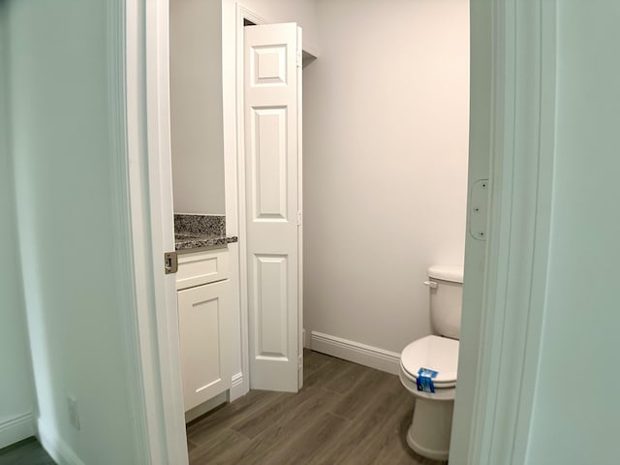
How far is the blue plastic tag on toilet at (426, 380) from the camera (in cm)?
135.2
